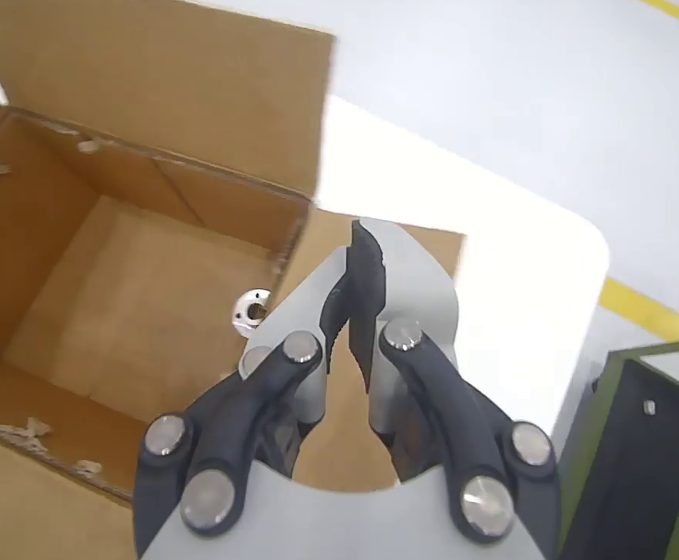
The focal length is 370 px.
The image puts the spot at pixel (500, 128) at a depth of 1211mm.
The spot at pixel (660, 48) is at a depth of 1315mm.
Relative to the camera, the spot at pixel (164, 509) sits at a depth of 67mm.
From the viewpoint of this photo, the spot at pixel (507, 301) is 430mm away.
